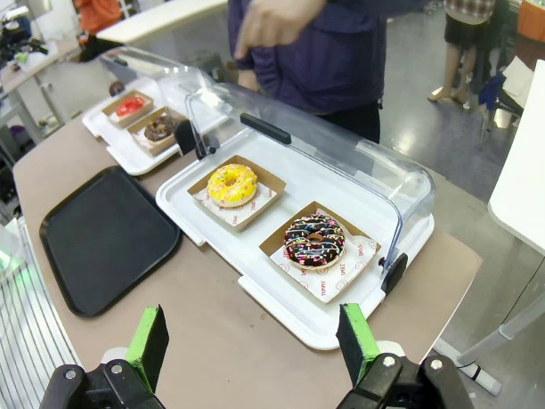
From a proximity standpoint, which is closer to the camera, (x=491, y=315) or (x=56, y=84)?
(x=491, y=315)

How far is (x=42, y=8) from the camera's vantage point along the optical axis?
258.9cm

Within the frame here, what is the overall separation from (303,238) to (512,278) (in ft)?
4.675

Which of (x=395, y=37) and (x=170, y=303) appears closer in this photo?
(x=170, y=303)

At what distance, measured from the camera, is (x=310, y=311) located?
436 millimetres

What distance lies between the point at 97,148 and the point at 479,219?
5.874ft

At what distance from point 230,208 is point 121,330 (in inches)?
11.25

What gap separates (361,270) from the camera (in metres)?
0.452

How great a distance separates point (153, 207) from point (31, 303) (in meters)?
0.434

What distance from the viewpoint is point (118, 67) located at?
74.4 centimetres

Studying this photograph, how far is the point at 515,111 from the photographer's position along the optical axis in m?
1.617

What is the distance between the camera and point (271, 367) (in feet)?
1.313

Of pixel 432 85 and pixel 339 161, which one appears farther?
pixel 432 85

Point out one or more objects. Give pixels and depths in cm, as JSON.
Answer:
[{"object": "black tray", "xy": [103, 235], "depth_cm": 59.2}, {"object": "yellow donut", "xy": [231, 184], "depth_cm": 59.5}]

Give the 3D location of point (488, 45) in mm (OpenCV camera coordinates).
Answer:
(1619, -1201, 1815)

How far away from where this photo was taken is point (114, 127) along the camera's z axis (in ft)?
2.768

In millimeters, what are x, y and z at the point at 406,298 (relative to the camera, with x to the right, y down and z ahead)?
(201, 141, 440)

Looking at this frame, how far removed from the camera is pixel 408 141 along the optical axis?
2.014 m
